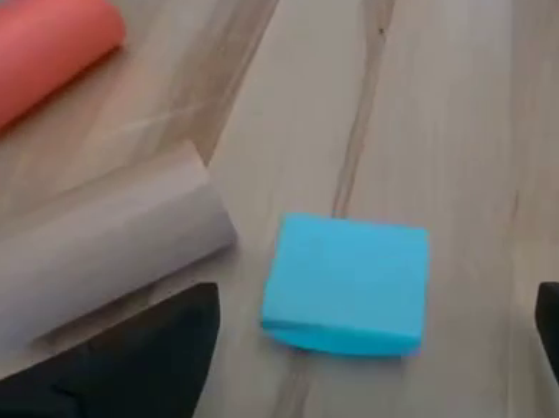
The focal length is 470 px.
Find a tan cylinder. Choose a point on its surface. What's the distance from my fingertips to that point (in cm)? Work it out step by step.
Where the fingertips would meet: pixel (381, 300), depth ≈ 10.9 cm
Tan cylinder: pixel (88, 260), depth ≈ 10.6 cm
Forward = object depth − fingertip depth = 10.6 − 10.9 = -0.3 cm
Right of the fingertips ≈ -6.7 cm
Down from the fingertips ≈ -1.0 cm
Straight-line distance = √(forward² + right² + down²) = √((-0.3)² + (-6.7)² + (-1.0)²) = 6.8 cm
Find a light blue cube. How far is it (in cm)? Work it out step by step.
Pixel: (347, 283)
Opposite edges: (268, 277), (425, 296)
Size in pixels = √((425 − 268)² + (296 − 277)²) = 158 px
Real size ≈ 3.6 cm
Distance from the camera = focal length × real size ÷ size in pixels = 470 × 3.6 ÷ 158 = 10.7 cm
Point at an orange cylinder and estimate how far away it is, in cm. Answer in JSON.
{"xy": [16, 46], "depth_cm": 14.7}
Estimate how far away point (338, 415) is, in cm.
10.8
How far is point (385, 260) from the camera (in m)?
0.109
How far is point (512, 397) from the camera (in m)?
0.108
